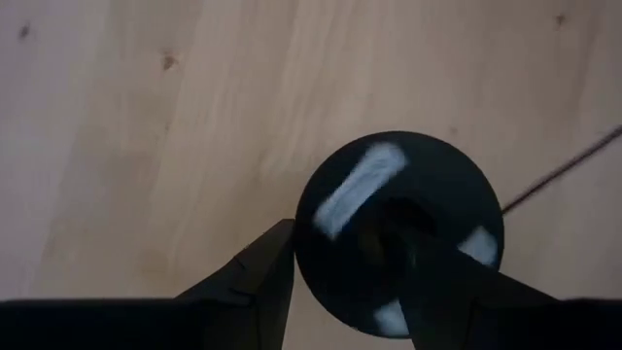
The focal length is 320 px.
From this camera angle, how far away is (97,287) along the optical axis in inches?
5.69

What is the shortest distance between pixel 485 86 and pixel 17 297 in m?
0.236

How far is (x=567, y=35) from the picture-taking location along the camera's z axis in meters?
0.137

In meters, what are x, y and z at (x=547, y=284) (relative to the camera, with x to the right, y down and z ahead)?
(0.102, 0.046, 0.135)

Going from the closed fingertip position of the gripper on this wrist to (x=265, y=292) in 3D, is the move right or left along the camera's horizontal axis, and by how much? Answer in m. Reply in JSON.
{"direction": "left", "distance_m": 0.020}

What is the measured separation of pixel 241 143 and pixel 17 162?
0.356 ft

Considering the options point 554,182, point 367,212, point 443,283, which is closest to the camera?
point 443,283

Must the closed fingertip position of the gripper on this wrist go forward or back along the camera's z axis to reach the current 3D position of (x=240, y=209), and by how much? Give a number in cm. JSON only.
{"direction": "forward", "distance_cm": 3.3}

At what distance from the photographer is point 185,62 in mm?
145

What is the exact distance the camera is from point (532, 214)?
136 mm

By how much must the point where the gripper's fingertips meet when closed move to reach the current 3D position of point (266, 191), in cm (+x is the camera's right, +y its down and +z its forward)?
(-3.1, -1.3, 3.2)

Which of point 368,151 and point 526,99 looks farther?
point 526,99

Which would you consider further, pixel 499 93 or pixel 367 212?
pixel 499 93

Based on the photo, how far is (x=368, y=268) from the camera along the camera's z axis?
10.2 centimetres

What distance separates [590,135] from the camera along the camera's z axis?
0.135m

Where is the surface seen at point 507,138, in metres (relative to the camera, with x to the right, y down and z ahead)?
(0.085, -0.017, 0.137)

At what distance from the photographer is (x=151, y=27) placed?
0.480 ft

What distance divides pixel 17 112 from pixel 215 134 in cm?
9.7

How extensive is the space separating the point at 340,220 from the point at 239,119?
0.234ft

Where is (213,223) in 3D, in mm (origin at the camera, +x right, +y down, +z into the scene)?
(-45, 21, 143)

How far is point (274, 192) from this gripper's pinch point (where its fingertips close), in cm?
4.4

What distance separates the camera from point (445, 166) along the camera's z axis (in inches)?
4.08

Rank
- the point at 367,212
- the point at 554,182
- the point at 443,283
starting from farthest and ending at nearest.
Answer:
1. the point at 554,182
2. the point at 367,212
3. the point at 443,283

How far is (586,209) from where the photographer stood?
0.135m

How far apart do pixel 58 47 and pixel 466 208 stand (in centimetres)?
19.2

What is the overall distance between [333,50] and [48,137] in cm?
14.0

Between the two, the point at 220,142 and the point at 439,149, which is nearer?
the point at 439,149
